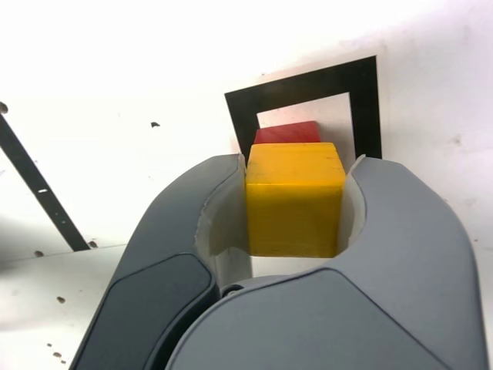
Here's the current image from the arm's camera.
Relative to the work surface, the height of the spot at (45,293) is 0.0 centimeters.
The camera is 20.4 centimeters above the work surface.
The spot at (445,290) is 16.0 centimeters above the work surface.
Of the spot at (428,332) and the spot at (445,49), the spot at (445,49) is lower.
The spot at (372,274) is 15.7 centimeters above the work surface.
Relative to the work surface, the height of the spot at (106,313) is 16.5 centimeters.
